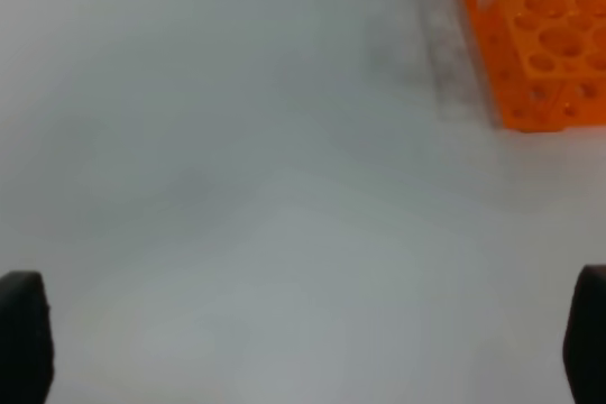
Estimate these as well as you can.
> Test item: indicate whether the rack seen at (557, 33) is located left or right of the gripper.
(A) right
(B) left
A
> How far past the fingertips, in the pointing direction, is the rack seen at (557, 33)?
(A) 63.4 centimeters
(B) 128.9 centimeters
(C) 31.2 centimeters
C
